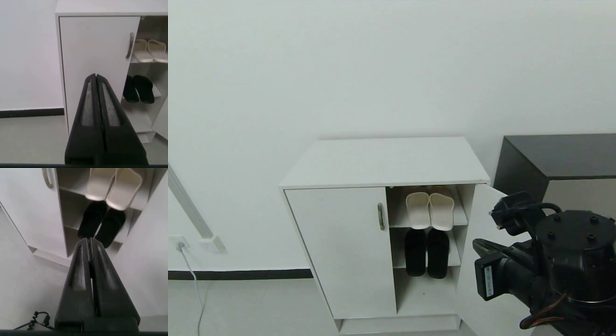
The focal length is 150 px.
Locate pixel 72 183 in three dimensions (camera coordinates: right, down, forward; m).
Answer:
(-0.040, -0.248, 0.547)

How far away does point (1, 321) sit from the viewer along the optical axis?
2.941ft

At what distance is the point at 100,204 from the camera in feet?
2.309

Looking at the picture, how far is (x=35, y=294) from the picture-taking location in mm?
941

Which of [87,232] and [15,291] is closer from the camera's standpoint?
[87,232]

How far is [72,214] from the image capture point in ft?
2.491

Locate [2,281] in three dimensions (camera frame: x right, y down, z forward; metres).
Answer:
(-0.531, 0.190, 0.969)

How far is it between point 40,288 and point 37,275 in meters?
0.086

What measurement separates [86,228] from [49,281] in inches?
18.23

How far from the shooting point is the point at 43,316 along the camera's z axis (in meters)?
0.907

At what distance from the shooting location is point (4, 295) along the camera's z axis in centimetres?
94.3

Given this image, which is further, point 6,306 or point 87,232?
point 6,306

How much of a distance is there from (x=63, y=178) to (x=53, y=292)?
0.656 metres

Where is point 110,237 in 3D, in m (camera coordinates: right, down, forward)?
(0.112, -0.061, 0.662)

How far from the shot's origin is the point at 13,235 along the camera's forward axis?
109.0 centimetres

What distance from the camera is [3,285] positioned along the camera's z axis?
0.962 m

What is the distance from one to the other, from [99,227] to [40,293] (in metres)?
0.565

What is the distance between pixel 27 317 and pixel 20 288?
7.19 inches

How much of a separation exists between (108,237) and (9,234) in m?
0.782

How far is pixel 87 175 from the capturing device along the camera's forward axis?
1.884 ft
